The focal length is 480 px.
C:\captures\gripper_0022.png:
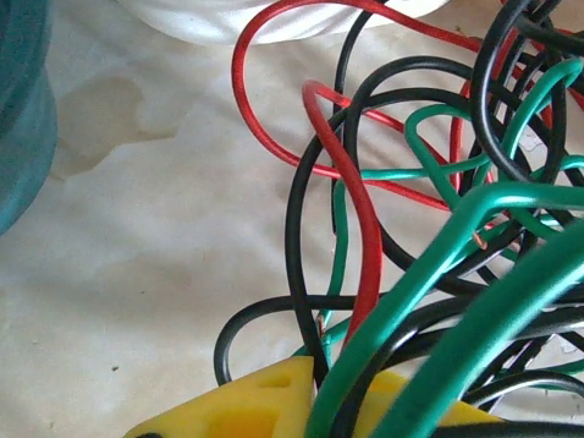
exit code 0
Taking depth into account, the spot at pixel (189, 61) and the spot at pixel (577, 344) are 164 mm apart.
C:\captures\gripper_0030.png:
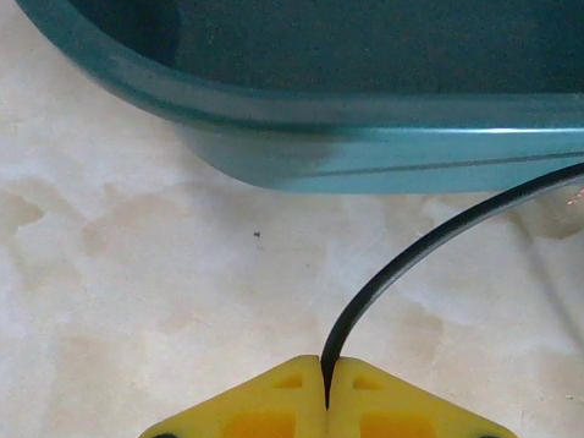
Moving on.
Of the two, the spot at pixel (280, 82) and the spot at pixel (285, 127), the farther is the spot at pixel (280, 82).
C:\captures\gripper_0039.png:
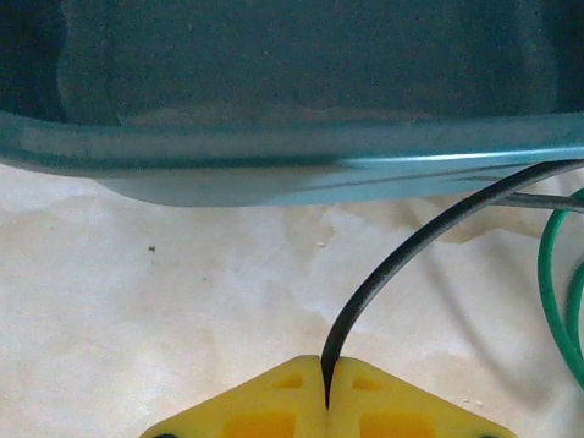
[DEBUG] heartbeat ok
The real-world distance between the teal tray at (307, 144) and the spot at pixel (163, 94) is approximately 83 mm.
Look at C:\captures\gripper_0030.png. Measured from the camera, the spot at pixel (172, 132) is 133 mm away.
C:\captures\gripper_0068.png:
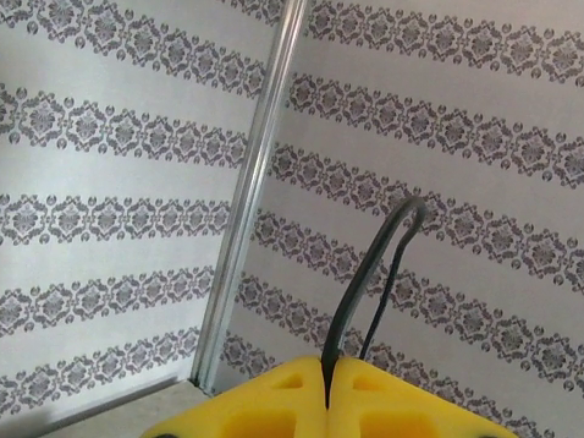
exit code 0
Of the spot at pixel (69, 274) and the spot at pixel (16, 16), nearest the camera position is the spot at pixel (16, 16).
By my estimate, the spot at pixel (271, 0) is 859 mm from the camera.
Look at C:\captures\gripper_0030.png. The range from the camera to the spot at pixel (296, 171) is 102 mm.
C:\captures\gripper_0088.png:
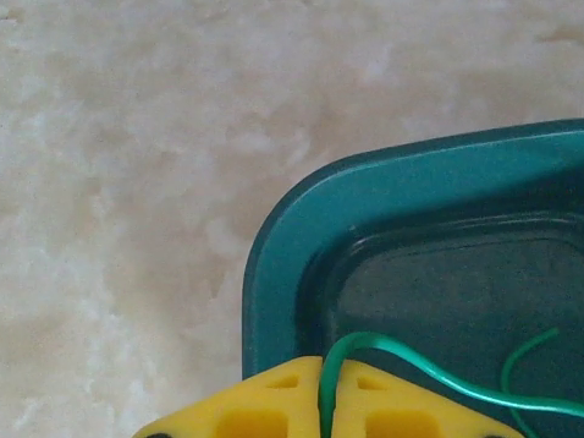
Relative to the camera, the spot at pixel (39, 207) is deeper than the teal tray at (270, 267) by 118 mm.
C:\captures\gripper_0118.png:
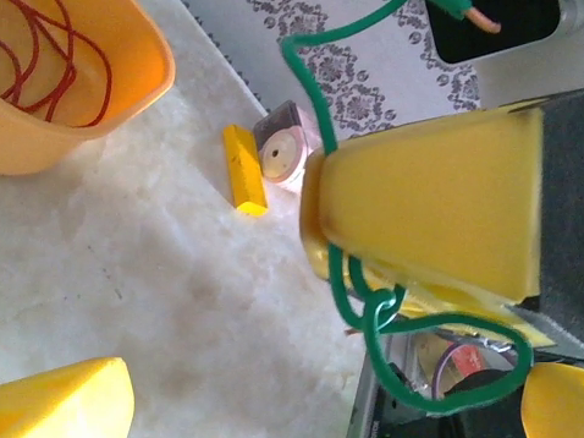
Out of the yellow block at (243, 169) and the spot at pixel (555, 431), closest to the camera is the spot at pixel (555, 431).
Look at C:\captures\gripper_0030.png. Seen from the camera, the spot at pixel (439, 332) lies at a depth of 118 mm.
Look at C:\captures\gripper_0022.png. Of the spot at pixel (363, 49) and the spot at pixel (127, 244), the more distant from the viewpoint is the spot at pixel (363, 49).
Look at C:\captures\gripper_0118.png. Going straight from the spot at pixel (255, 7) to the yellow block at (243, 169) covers 256 mm.
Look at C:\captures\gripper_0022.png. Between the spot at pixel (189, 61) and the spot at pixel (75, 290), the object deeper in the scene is the spot at pixel (189, 61).
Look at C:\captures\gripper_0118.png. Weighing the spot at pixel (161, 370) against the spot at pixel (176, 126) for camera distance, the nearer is the spot at pixel (161, 370).
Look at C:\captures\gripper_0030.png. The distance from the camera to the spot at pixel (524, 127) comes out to 60 mm.
